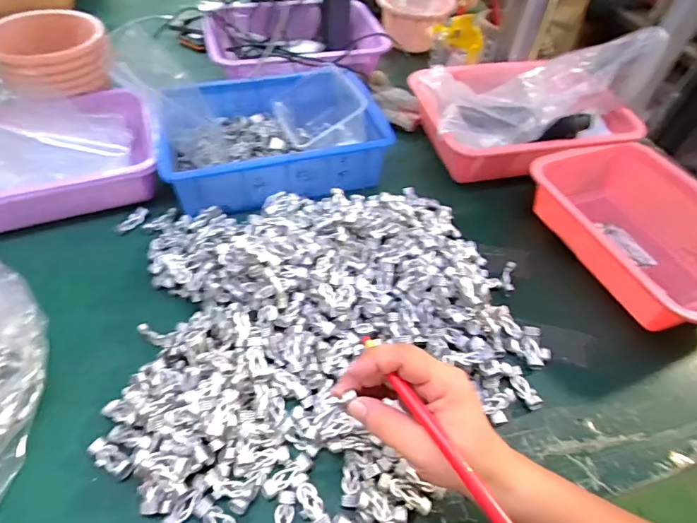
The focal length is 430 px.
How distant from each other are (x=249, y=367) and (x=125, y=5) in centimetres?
104.8

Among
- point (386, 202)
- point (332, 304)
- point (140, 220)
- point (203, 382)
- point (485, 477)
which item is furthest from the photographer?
point (140, 220)

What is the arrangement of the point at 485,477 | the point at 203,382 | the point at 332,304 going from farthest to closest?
the point at 332,304, the point at 203,382, the point at 485,477

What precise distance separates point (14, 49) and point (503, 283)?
716 mm

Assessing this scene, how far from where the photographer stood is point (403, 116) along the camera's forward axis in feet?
2.333

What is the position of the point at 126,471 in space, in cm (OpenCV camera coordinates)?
(-18.6, 17.5, 36.2)

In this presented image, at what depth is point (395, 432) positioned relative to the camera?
27.8 centimetres

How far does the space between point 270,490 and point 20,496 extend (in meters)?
0.206

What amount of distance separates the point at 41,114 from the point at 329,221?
0.440 metres

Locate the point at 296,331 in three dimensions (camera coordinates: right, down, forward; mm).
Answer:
(-51, 69, 426)

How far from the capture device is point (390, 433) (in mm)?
279

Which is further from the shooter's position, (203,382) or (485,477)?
(203,382)

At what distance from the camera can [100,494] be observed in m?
0.370

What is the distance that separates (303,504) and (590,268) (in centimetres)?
42.0

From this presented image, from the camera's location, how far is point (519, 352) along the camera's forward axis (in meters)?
0.460

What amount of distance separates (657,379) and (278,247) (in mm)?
432

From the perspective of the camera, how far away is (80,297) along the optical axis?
0.476 meters

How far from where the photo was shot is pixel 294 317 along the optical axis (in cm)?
44.7

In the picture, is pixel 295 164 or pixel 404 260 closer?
pixel 404 260

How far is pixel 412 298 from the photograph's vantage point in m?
0.451

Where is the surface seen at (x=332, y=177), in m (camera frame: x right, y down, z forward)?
(-0.022, -0.112, 0.580)

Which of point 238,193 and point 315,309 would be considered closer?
point 315,309

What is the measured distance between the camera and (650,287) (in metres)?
0.445
